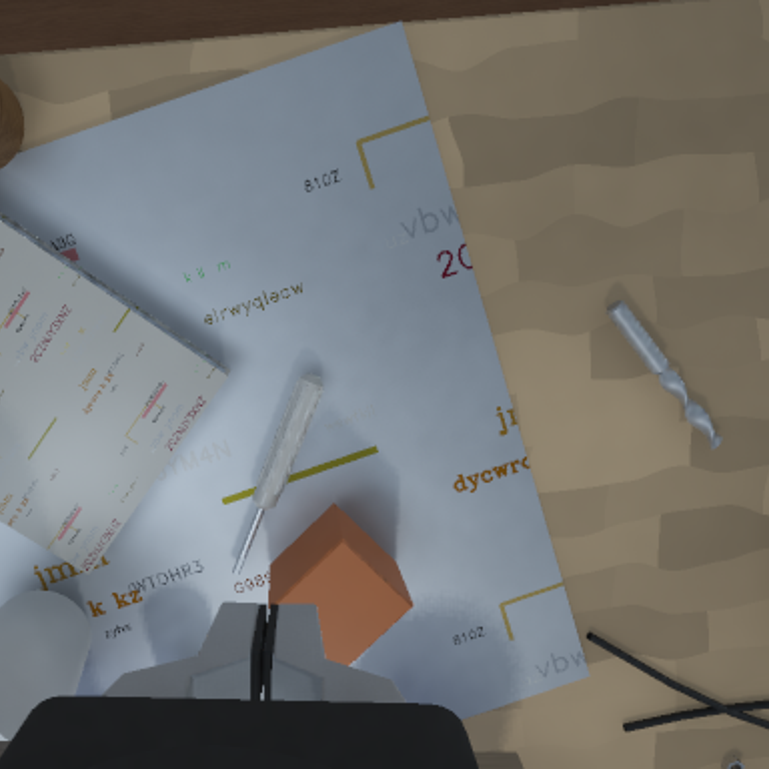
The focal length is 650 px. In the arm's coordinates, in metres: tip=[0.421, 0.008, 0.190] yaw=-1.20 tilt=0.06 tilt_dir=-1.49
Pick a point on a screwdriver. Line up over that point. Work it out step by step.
Screwdriver: pixel (283, 453)
Spot straight below the gripper: (273, 460)
Offset right in the image ≈ 0.005 m
Offset up in the image ≈ 0.005 m
Image right, in the arm's axes = (cos(yaw), sin(yaw)) = (cos(-1.20), sin(-1.20)) = (0.362, -0.932)
Image up, in the arm's axes = (-sin(yaw), cos(yaw)) = (0.932, 0.362)
Move = offset right * image right + offset up * image up = 0.005 * (0.362, -0.932) + 0.005 * (0.932, 0.362) = (0.006, -0.003) m
Goal = tip + move = (0.421, 0.008) + (0.006, -0.003) = (0.427, 0.005) m
Length of the move = sqrt(0.006^2 + (-0.003)^2) = 0.007 m
Already lined up (within 0.02 m)? 0.007 < 0.02, so yes
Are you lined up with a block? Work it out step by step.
Block: pixel (341, 583)
Spot straight below the gripper: (273, 460)
Offset right in the image ≈ 0.031 m
Offset up in the image ≈ -0.045 m
Image right, in the arm's axes = (cos(yaw), sin(yaw)) = (cos(-1.20), sin(-1.20)) = (0.362, -0.932)
Image up, in the arm's axes = (-sin(yaw), cos(yaw)) = (0.932, 0.362)
Move = offset right * image right + offset up * image up = 0.031 * (0.362, -0.932) + (-0.045) * (0.932, 0.362) = (-0.031, -0.045) m
Goal = tip + move = (0.421, 0.008) + (-0.031, -0.045) = (0.390, -0.037) m
Length of the move = sqrt((-0.031)^2 + (-0.045)^2) = 0.055 m
Lined up (within 0.02 m)? 0.055 >= 0.02, so no
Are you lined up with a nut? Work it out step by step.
Nut: pixel (731, 761)
Spot straight below the gripper: (273, 460)
Offset right in the image ≈ 0.259 m
Offset up in the image ≈ -0.176 m
Image right, in the arm's axes = (cos(yaw), sin(yaw)) = (cos(-1.20), sin(-1.20)) = (0.362, -0.932)
Image up, in the arm's axes = (-sin(yaw), cos(yaw)) = (0.932, 0.362)
Move = offset right * image right + offset up * image up = 0.259 * (0.362, -0.932) + (-0.176) * (0.932, 0.362) = (-0.070, -0.305) m
Goal = tip + move = (0.421, 0.008) + (-0.070, -0.305) = (0.351, -0.297) m
Length of the move = sqrt((-0.070)^2 + (-0.305)^2) = 0.313 m
Lined up (within 0.02 m)? 0.313 >= 0.02, so no
